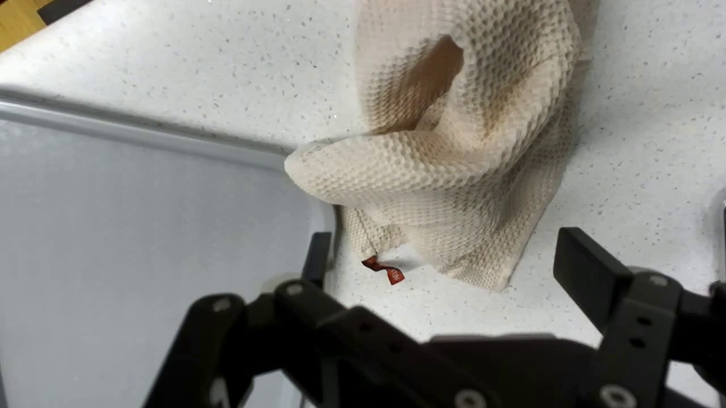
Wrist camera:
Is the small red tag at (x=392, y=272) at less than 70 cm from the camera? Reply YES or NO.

YES.

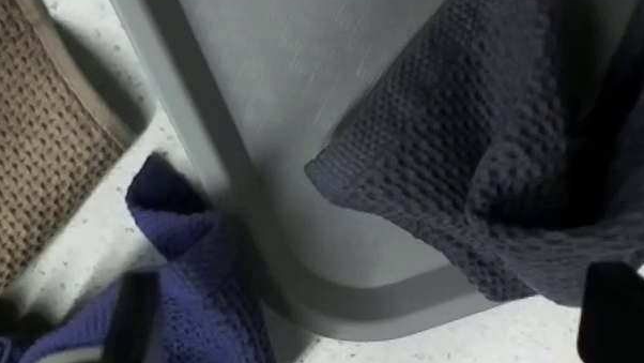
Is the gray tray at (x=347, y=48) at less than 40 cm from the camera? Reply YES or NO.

YES.

